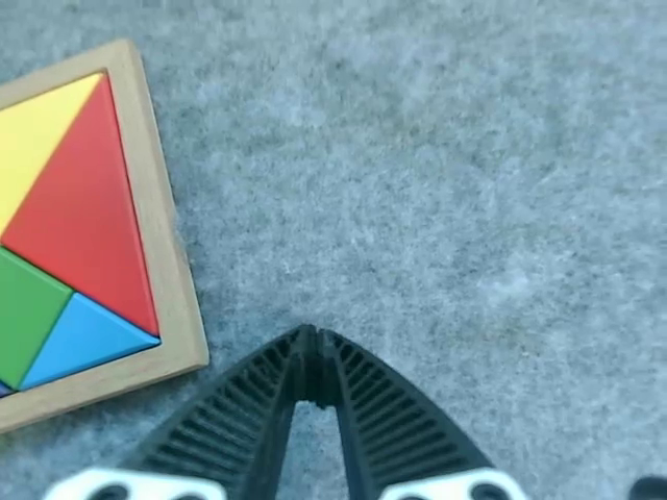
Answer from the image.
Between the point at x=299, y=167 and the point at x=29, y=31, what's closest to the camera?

The point at x=299, y=167

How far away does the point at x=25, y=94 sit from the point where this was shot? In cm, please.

17.3 cm

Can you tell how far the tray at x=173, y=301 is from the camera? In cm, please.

14.5 cm

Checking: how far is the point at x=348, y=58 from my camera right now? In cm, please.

16.5 cm

